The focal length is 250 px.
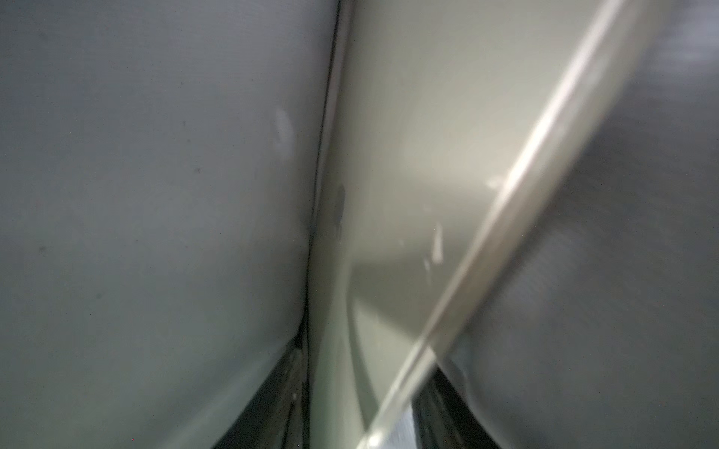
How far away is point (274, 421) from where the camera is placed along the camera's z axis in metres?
0.061

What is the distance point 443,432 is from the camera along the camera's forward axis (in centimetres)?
5.9

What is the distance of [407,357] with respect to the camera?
8.5 cm

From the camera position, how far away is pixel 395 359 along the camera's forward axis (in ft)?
0.298

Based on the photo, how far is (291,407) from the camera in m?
0.068

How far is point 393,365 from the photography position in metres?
0.091

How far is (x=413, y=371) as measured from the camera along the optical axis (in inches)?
3.17

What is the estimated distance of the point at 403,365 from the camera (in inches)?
3.30

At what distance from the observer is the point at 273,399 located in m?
0.067
